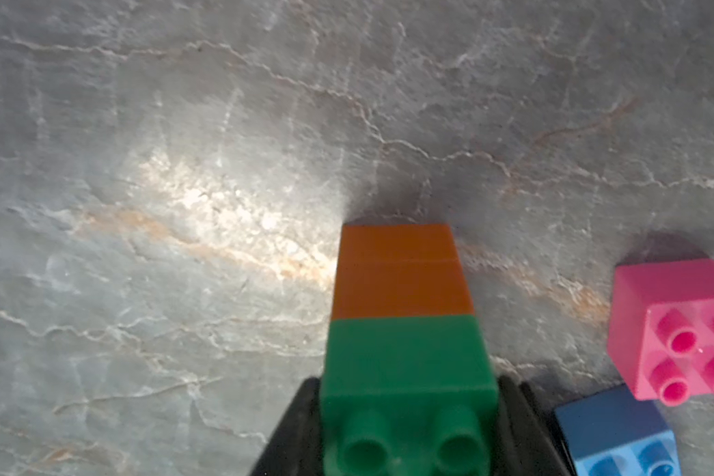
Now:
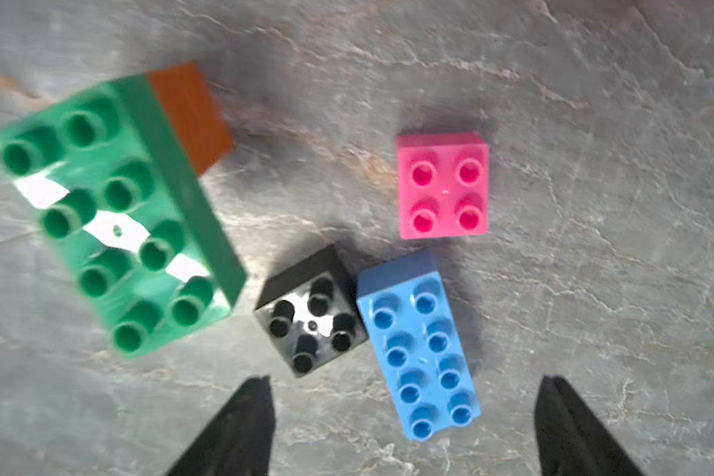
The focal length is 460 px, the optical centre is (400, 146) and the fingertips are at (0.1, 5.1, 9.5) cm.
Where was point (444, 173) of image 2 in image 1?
[703, 334]
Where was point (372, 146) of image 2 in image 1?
[586, 278]
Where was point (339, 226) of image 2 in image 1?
[537, 362]
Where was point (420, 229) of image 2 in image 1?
[670, 396]
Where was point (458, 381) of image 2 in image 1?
out of view
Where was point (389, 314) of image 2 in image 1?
out of view
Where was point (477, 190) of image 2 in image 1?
out of view
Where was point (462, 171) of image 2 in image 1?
out of view
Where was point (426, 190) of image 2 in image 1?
[681, 353]
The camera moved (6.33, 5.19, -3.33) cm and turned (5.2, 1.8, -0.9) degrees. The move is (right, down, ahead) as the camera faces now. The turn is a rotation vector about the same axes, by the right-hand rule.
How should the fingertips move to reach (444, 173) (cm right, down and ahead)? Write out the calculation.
Same point in image 1: (703, 334)
Lens distortion: small
Corrected for the turn = (703, 334) rotated by (-5.2, -1.8, 0.9) degrees = (692, 385)
Parallax in x = 692 − 444 = 248 px
Pixels from centre = 692 − 400 = 292 px
Depth = (focal length × move right − pixels from centre × move ahead) ÷ parallax = (460 × 6.33 − 292 × (-3.33)) ÷ 248 = (2911.8 − (-972.36)) ÷ 248 = 3884.16 ÷ 248 = 15.7 cm
Right of the camera = (x − centre x) × depth ÷ focal length = (444 − 400) × 15.7 ÷ 460 = 1.5 cm
Down from the camera = (y − centre y) × depth ÷ focal length = (173 − 146) × 15.7 ÷ 460 = 0.9 cm
Offset = (right, down, depth) − fingertips = (1.5, 0.9, 15.7) − (0.1, 5.1, 9.5) = (1.4, -4.2, 6.2) cm
Would closing now pinch that exact spot? no
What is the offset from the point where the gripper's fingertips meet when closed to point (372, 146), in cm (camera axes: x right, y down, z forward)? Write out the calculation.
Same point in image 1: (586, 278)
Lens distortion: small
Corrected for the turn = (586, 278) rotated by (-5.2, -1.8, 0.9) degrees = (572, 325)
Parallax in x = 572 − 372 = 200 px
Pixels from centre = 572 − 400 = 172 px
Depth = (focal length × move right − pixels from centre × move ahead) ÷ parallax = (460 × 6.33 − 172 × (-3.33)) ÷ 200 = (2911.8 − (-572.76)) ÷ 200 = 3484.56 ÷ 200 = 17.4 cm
Right of the camera = (x − centre x) × depth ÷ focal length = (372 − 400) × 17.4 ÷ 460 = -1.1 cm
Down from the camera = (y − centre y) × depth ÷ focal length = (146 − 146) × 17.4 ÷ 460 = 0.0 cm
Offset = (right, down, depth) − fingertips = (-1.1, 0.0, 17.4) − (0.1, 5.1, 9.5) = (-1.2, -5.1, 7.9) cm
Would closing now pinch that exact spot? no
